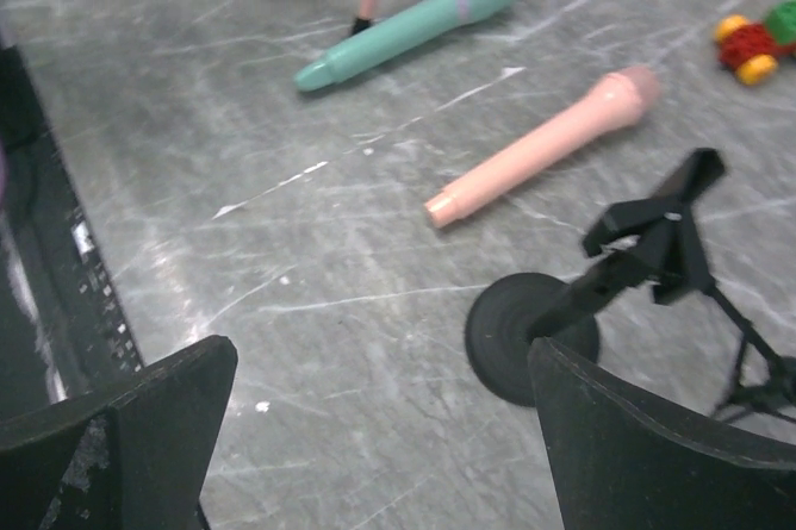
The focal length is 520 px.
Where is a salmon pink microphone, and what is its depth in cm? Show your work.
Location: (546, 143)
Endpoints: (436, 226), (654, 75)
Span in pixels = sqrt((654 - 436)^2 + (226 - 75)^2) = 265 px
Physical span: about 23.4 cm
Depth = focal length * physical span / span in pixels = 520 * 23.4 / 265 = 45.9 cm
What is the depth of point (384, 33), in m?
0.480
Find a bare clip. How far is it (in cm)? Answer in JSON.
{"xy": [664, 232], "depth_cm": 21.7}
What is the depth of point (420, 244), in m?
0.453
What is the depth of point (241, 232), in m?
0.459
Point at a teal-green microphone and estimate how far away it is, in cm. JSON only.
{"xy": [402, 42], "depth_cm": 48.7}
